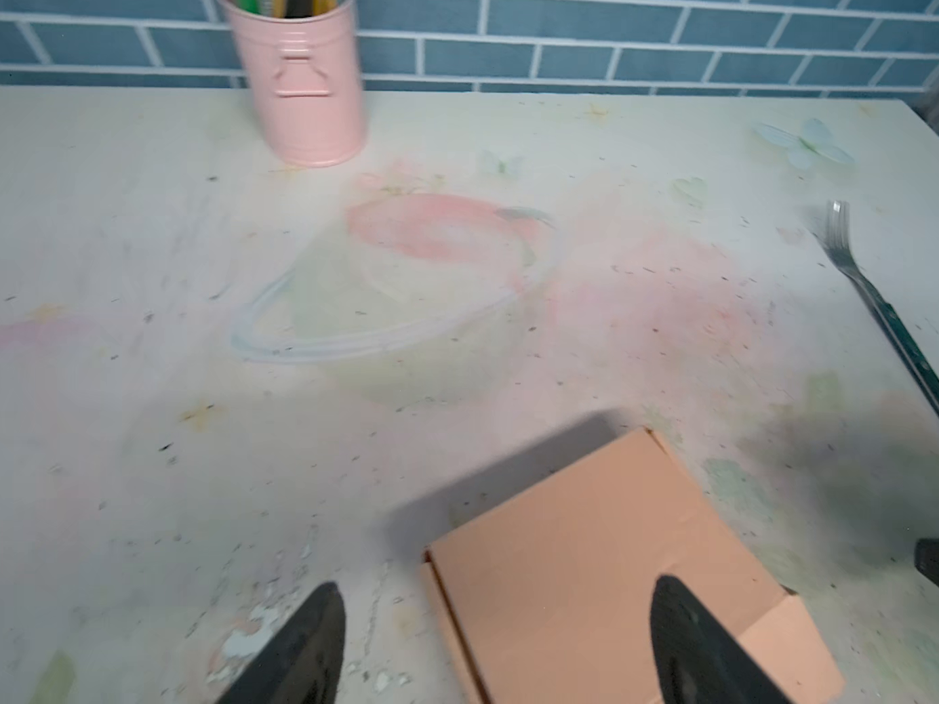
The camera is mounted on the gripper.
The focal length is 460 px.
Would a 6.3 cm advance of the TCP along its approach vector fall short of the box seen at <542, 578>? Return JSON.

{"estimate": true}

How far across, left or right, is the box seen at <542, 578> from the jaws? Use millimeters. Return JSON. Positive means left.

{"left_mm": -25}

